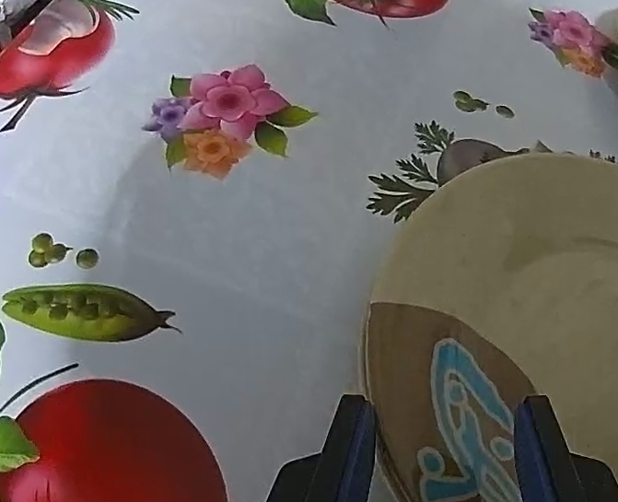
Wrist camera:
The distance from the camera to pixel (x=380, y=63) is 22.4 centimetres.
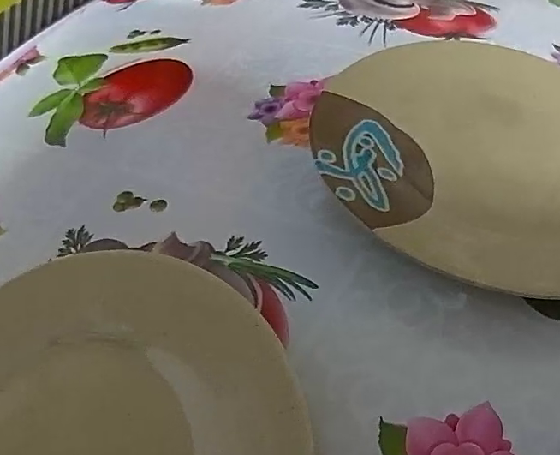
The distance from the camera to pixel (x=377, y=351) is 15.6 centimetres.
